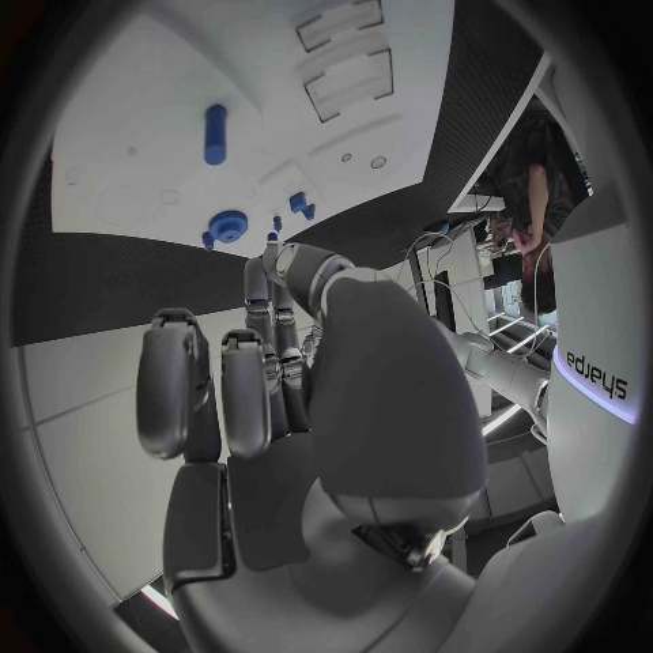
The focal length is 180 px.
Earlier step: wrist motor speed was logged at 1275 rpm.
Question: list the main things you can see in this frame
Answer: A grey robot hand, several blue parts on a white board, a robot body and a person in the background.

Question: How far away does the point seen at (223, 222) sit from the point where this was shot?
Answer: approximately 9.1 in

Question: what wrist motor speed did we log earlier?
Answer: The wrist motor speed was logged at 1275 rpm.

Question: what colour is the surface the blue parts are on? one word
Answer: White

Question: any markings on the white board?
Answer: Yes, it has dark rectangular outlines and some small circles on it.

